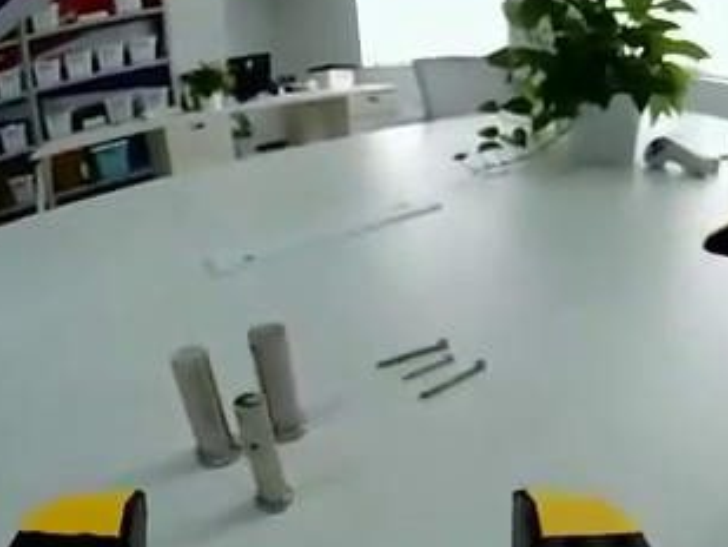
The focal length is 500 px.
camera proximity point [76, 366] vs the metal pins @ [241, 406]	The metal pins @ [241, 406].
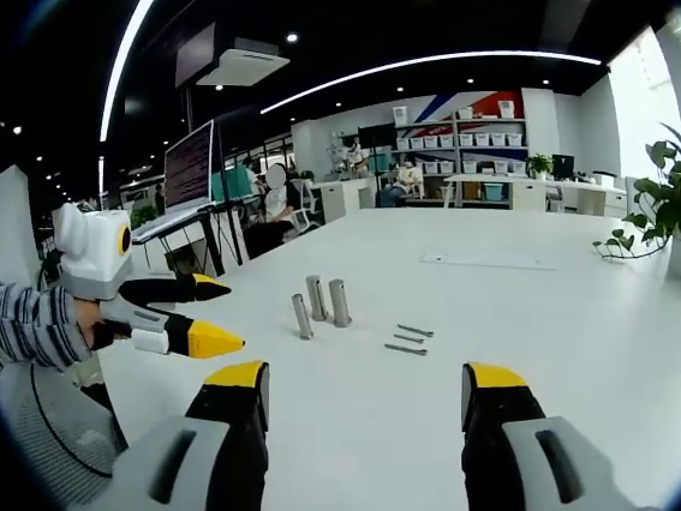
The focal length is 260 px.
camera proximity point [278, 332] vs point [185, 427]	Point [185, 427].
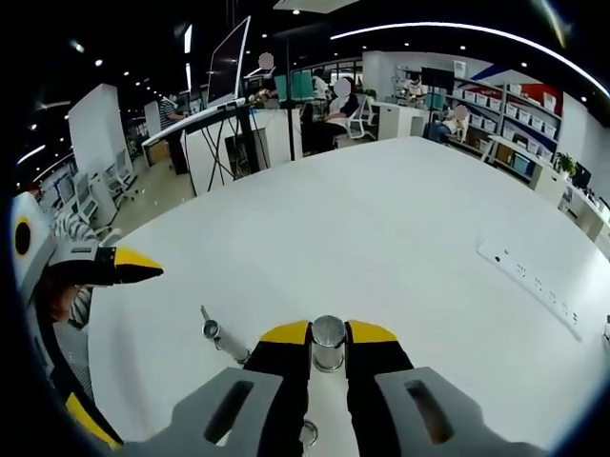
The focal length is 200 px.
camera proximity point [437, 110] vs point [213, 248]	Point [213, 248].
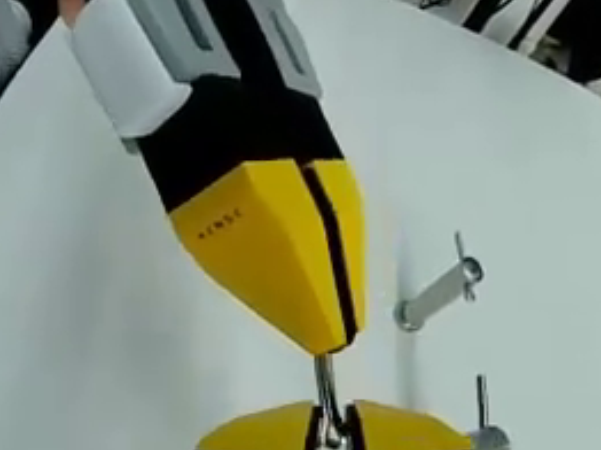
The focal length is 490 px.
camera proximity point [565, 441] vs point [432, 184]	Point [565, 441].
